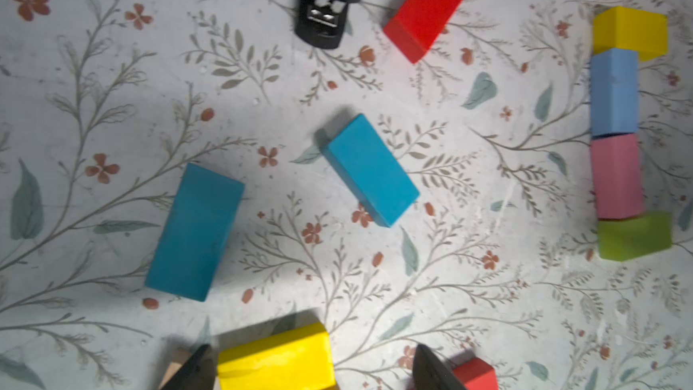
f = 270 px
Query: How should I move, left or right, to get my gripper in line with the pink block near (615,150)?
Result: With respect to the fingers, the pink block near (615,150) is located on the right.
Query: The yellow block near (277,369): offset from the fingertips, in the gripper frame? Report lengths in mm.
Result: In the end effector's own frame, reaching the yellow block near (277,369) takes a move of 19 mm to the left, 49 mm down and 29 mm forward.
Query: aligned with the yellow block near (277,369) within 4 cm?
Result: nope
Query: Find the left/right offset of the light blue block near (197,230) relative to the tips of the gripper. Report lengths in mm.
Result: I need to move sideways to line up with the light blue block near (197,230), and the move is 57 mm to the left.
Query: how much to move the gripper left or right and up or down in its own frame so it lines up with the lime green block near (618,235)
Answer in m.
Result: The sideways and vertical offset from the gripper's axis to the lime green block near (618,235) is 0.242 m to the right and 0.027 m down.
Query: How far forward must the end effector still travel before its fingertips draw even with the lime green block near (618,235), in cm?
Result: The remaining forward travel before the fingers are even with the lime green block near (618,235) is 11.7 cm.
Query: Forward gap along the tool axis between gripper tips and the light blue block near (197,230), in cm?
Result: Ignoring sideways offset, the light blue block near (197,230) is ahead of the fingertips along the gripper's pointing direction by 5.1 cm.
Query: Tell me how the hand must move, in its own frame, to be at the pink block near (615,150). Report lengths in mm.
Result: Measured from the fingertips in the end effector's frame, the pink block near (615,150) lies 235 mm to the right, 30 mm up and 141 mm forward.
